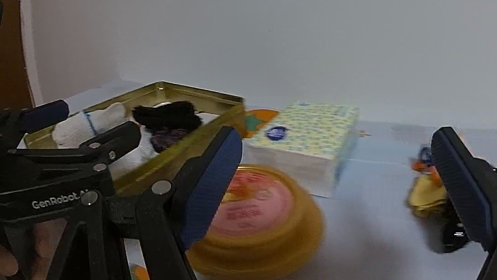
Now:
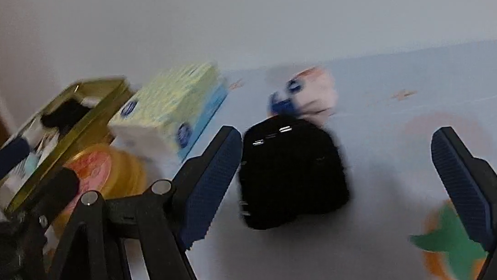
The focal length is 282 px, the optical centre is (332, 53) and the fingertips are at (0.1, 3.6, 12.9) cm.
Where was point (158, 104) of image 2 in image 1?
[321, 137]
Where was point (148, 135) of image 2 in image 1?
[313, 166]
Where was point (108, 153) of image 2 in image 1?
[280, 179]
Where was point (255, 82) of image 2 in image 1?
[382, 136]
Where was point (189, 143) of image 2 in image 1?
[339, 180]
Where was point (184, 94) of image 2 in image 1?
[344, 133]
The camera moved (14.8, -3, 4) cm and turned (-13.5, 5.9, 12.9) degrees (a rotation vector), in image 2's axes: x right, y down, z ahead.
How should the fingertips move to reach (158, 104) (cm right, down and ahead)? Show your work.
Same point in image 1: (321, 137)
Lens distortion: too large to triangulate
Estimated depth ≈ 24.4 cm
Right of the camera ≈ -17.7 cm
Down from the camera ≈ 5.2 cm
Offset = (right, down, depth) − fingertips = (-17.7, 5.2, 24.4) − (0.1, 3.6, 12.9) = (-17.8, 1.6, 11.5) cm
Would closing now pinch that exact spot? no
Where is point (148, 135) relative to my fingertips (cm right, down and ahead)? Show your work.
Same point in image 1: (313, 166)
Lens distortion: too large to triangulate
Estimated depth ≈ 22.4 cm
Right of the camera ≈ -17.9 cm
Down from the camera ≈ 8.0 cm
Offset = (right, down, depth) − fingertips = (-17.9, 8.0, 22.4) − (0.1, 3.6, 12.9) = (-18.0, 4.4, 9.5) cm
Would closing now pinch that exact spot? no
